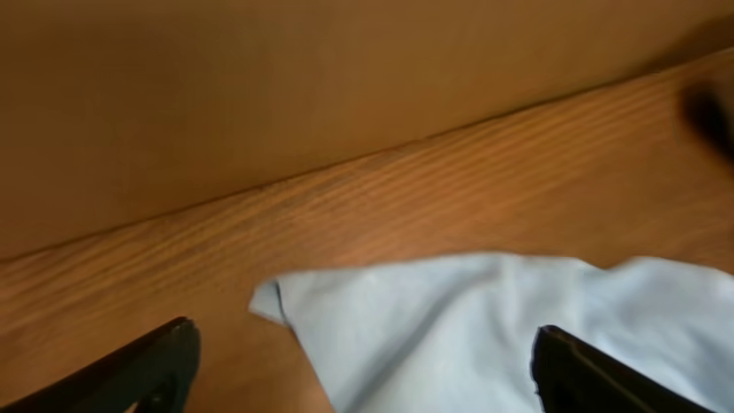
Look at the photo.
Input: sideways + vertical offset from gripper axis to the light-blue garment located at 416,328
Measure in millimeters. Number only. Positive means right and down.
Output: +33, +108
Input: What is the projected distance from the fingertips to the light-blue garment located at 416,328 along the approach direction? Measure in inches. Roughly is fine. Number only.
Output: 5
